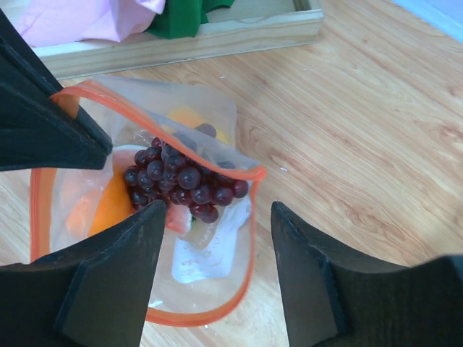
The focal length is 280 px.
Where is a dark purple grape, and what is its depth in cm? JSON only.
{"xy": [189, 176], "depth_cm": 23.6}
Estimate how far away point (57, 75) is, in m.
0.40
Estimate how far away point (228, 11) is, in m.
0.44
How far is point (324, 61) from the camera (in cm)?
42.9
